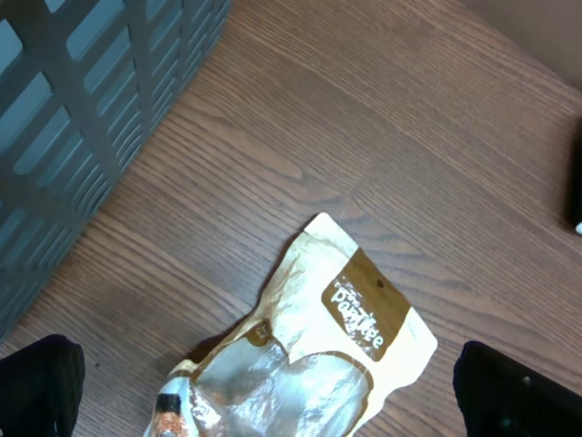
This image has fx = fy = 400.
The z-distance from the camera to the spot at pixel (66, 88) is 119 millimetres.
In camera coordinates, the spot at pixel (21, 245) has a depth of 163 millimetres.
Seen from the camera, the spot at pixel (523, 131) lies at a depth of 412 millimetres.
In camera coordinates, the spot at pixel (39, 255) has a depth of 194 millimetres.
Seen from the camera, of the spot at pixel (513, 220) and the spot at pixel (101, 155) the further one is the spot at pixel (513, 220).
